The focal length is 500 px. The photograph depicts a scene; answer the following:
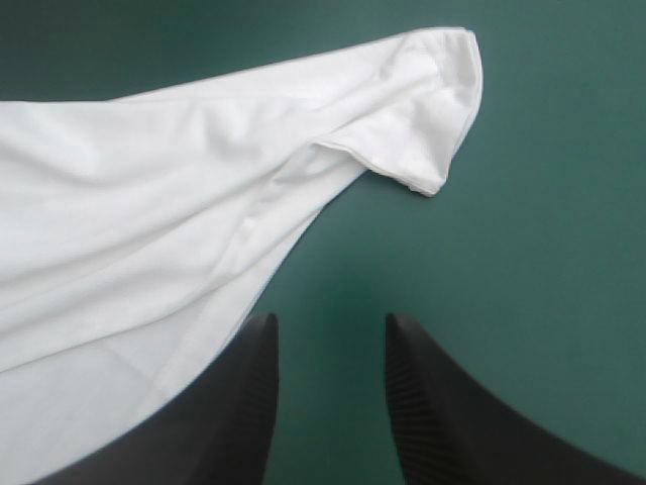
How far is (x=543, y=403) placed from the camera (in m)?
0.266

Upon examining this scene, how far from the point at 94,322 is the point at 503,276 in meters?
0.231

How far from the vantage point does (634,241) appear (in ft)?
0.904

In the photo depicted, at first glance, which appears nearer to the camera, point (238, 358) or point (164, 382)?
point (238, 358)

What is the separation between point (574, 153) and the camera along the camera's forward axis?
11.23 inches

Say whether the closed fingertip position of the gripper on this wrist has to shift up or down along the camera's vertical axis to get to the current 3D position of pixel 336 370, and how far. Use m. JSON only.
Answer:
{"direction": "down", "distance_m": 0.051}

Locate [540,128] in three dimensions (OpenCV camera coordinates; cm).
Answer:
(12.6, -5.2, 28.9)

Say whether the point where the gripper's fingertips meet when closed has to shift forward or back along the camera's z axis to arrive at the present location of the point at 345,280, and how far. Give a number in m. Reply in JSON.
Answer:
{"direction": "forward", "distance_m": 0.160}

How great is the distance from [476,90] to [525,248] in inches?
3.74

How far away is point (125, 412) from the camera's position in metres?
0.275

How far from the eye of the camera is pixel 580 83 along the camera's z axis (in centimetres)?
29.2

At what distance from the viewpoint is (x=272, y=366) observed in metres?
0.112

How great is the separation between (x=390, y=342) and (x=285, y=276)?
0.585 ft

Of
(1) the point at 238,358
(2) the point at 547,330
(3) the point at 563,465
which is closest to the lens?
(3) the point at 563,465

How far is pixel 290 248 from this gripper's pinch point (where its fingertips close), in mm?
165

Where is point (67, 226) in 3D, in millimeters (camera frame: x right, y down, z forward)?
(-149, 5, 294)

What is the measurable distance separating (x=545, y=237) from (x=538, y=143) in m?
0.054

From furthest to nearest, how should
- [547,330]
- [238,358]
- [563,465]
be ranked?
[547,330], [238,358], [563,465]

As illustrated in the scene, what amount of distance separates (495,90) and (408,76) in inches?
2.02

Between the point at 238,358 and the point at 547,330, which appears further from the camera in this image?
the point at 547,330

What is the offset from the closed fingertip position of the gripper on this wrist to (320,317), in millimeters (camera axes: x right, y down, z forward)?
(-2, 23, 158)

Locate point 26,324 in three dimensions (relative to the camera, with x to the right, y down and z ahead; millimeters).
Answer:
(-167, 60, 286)

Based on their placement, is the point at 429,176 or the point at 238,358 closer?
the point at 238,358

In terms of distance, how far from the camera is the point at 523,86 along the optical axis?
29.4 centimetres

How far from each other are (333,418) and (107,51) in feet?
0.845

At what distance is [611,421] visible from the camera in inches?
10.32

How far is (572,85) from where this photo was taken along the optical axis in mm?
292
